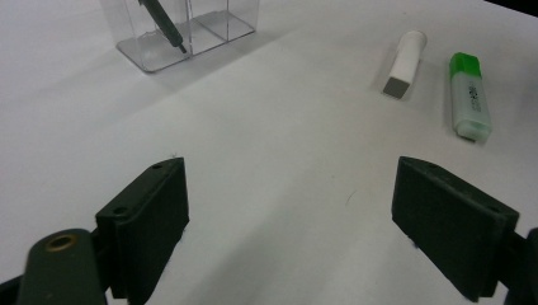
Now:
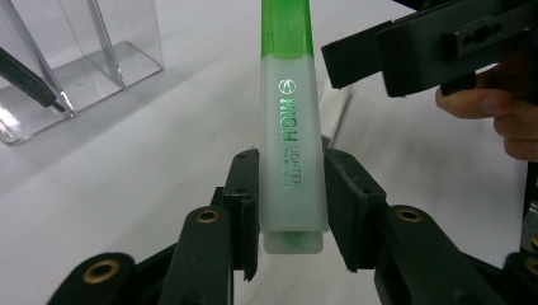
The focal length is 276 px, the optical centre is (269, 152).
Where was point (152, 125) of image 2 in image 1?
[253, 69]
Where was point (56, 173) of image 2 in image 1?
[184, 95]
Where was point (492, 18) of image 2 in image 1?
moved
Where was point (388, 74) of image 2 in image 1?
moved
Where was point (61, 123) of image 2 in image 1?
[182, 63]
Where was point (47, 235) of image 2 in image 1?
[186, 134]
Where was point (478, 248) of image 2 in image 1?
out of view
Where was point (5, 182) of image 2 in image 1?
[150, 97]
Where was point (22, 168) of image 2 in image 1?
[159, 89]
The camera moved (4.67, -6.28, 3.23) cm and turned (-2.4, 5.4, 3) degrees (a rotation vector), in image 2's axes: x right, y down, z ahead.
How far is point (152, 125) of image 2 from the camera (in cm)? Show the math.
Same point in image 1: (253, 69)
Lens distortion: small
With the camera's turn undone = (253, 69) rotated by (2.4, -5.4, -3) degrees = (222, 57)
Shift in x = 222 − 152 = 70 px
Pixels from centre = 222 − 269 = -47 px
Depth = (focal length × move right − pixels from centre × move ahead) / shift = (276 × 4.67 − (-47) × 3.23) / 70 = (1288.92 − (-151.81)) / 70 = 1440.73 / 70 = 20.6 cm
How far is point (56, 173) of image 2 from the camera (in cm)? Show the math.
Same point in image 1: (184, 95)
Lens distortion: small
With the camera's turn undone = (184, 95) rotated by (2.4, -5.4, -3) degrees = (150, 86)
Shift in x = 150 − 56 = 94 px
Pixels from centre = 150 − 269 = -119 px
Depth = (focal length × move right − pixels from centre × move ahead) / shift = (276 × 4.67 − (-119) × 3.23) / 94 = (1288.92 − (-384.37)) / 94 = 1673.29 / 94 = 17.8 cm
